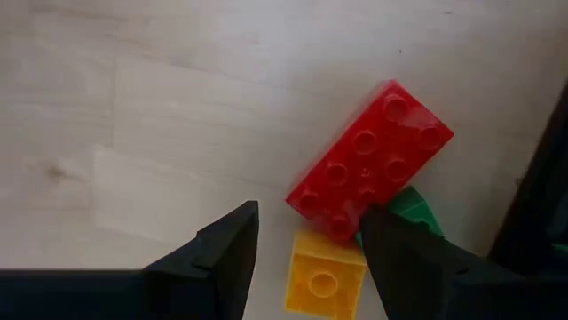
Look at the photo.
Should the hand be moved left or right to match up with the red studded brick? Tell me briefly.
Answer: Easy: right.
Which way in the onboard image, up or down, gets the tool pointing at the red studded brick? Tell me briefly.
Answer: I'd say up.
